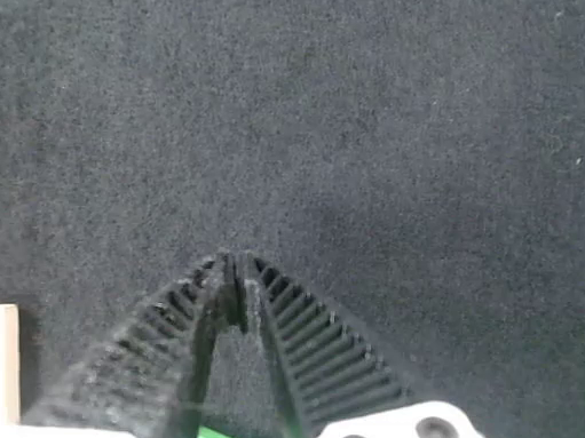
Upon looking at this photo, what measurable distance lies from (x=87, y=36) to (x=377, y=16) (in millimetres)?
92

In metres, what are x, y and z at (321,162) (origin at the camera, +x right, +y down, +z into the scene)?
(0.009, -0.017, 0.161)

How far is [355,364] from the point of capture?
9.6 cm

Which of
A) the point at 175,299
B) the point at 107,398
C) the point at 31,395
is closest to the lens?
the point at 107,398

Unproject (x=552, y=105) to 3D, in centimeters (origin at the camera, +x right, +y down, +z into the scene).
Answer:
(8.1, -3.5, 16.4)

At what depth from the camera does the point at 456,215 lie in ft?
0.528

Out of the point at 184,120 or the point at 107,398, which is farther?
the point at 184,120

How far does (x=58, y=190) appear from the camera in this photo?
0.520 feet

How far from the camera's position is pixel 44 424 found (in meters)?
0.081

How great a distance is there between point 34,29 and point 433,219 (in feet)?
0.453

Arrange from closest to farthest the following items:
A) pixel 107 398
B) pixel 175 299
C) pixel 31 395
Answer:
pixel 107 398, pixel 175 299, pixel 31 395

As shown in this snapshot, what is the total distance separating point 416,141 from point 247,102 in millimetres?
54

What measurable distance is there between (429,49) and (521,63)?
29 millimetres

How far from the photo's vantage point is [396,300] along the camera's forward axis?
0.159 metres

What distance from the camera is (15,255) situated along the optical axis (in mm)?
157

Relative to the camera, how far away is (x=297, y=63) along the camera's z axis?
0.162m

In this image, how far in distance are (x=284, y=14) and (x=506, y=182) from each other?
0.284ft

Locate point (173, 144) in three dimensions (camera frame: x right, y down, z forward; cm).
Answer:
(-3.7, -2.3, 16.0)

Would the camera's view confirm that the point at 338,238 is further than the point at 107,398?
Yes

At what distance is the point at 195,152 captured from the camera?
0.160 m

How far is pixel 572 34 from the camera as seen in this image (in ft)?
0.541

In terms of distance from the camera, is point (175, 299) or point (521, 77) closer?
point (175, 299)

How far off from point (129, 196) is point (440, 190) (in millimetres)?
96
